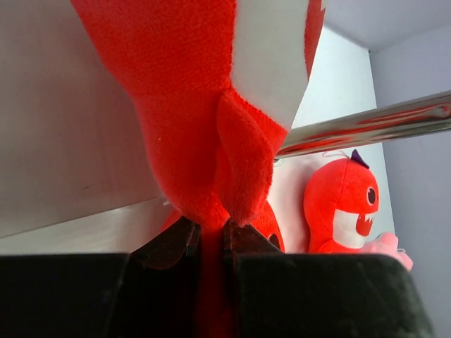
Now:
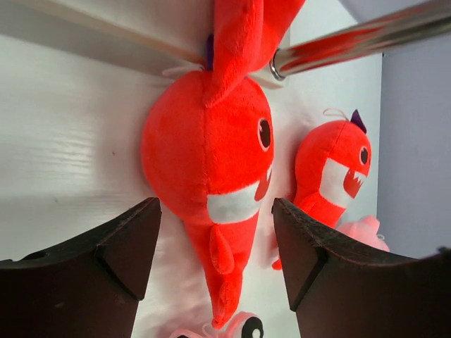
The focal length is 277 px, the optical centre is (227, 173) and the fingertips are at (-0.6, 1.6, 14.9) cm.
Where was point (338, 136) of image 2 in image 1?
[342, 185]
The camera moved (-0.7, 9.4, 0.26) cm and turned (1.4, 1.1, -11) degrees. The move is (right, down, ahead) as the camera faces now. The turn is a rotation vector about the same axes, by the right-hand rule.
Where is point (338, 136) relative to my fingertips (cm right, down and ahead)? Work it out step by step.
In image 1: (342, 185)
Lens distortion: small
Corrected for the turn = (342, 185) rotated by (-1.4, -1.1, 11) degrees = (331, 213)
Shift in y = 213 - 136 = 77 px
Pixels from centre = 213 - 173 = 40 px
Depth = (focal length · move down - pixels from centre · move ahead) / shift = (277 · 9.4 - 40 · 0.26) / 77 = (2603.8 - 10.4) / 77 = 2593.4 / 77 = 33.7 cm
Right of the camera = (x - centre x) · depth / focal length = (338 - 227) · 33.7 / 277 = 13.5 cm
Down from the camera = (y - centre y) · depth / focal length = (136 - 173) · 33.7 / 277 = -4.5 cm
From the fingertips = (right, down, depth) - fingertips = (13.5, -4.5, 33.7) - (-0.6, 1.6, 14.9) = (14.1, -6.1, 18.8) cm
Between the fingers? no
